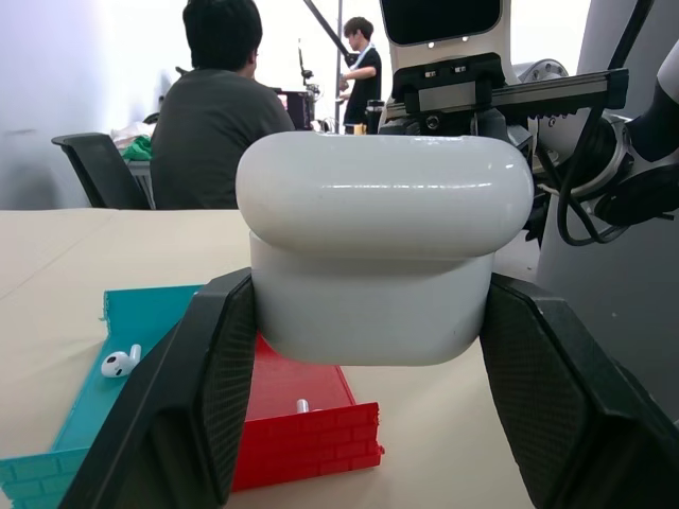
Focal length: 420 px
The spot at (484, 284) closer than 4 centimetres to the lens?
No

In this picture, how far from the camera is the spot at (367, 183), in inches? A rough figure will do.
3 inches

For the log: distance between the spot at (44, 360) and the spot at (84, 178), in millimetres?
726 millimetres

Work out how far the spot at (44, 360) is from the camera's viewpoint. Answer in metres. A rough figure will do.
0.29 metres

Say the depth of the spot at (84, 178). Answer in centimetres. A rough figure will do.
89 centimetres

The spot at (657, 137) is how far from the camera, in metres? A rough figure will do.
0.28 metres

